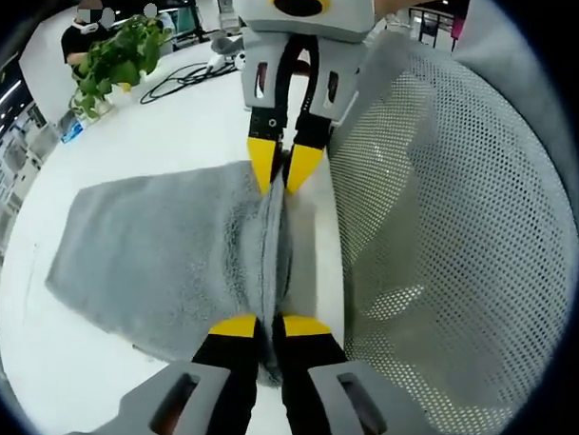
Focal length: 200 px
Seen from the camera, the spot at [268, 98] lies at a depth of 12.1 cm.
Between the spot at [213, 143] and the spot at [313, 227], the more distant from the lens is the spot at [213, 143].
Between the spot at [303, 303] and the spot at [337, 246], the nearer to the camera turns out to be the spot at [303, 303].
From the spot at [213, 143] to the spot at [256, 260] it is 19.0 cm.
